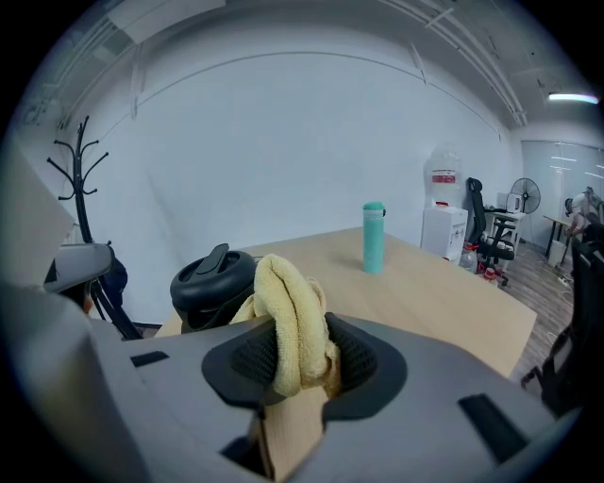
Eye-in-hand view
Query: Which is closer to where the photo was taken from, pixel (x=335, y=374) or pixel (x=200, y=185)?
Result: It's pixel (x=335, y=374).
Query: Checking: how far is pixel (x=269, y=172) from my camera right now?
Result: The depth is 86.0 cm.
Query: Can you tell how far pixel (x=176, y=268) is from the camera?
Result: Approximately 97.3 cm.
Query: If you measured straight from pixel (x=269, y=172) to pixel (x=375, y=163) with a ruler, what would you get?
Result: The distance is about 75.1 cm.
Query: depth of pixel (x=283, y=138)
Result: The camera is 80.0 cm from pixel (x=283, y=138).
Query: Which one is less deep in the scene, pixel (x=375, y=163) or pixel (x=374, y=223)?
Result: That would be pixel (x=374, y=223).
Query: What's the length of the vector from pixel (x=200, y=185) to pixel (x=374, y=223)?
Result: About 106.6 cm.
